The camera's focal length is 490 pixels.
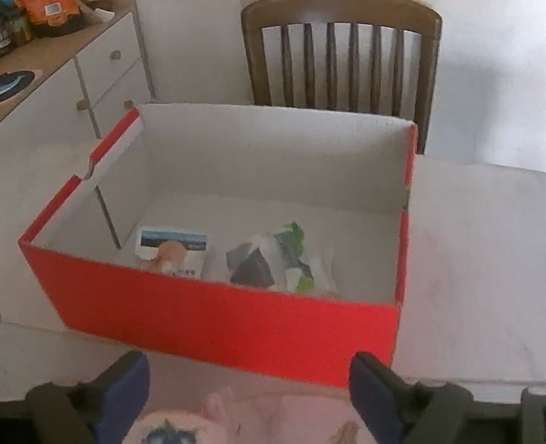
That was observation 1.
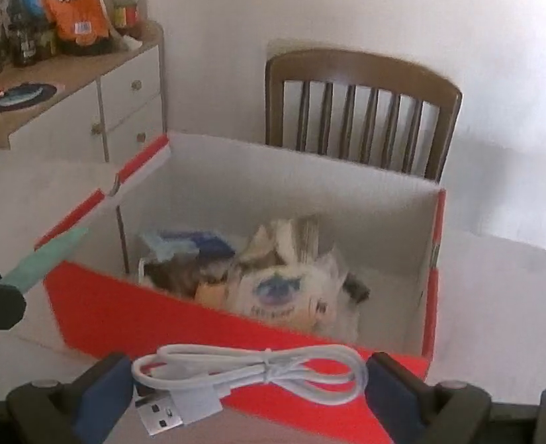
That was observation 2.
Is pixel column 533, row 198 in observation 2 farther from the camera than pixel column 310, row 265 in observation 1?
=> Yes.
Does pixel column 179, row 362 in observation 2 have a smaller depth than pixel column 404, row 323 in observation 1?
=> Yes.
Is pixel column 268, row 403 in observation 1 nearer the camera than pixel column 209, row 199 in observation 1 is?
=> Yes.
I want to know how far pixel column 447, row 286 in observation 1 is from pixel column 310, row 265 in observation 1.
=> 127 mm.
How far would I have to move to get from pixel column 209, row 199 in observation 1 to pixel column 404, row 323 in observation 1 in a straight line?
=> 248 mm.
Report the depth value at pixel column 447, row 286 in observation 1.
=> 417 mm.
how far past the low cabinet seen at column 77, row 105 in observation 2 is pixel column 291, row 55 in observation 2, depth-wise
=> 205 mm.
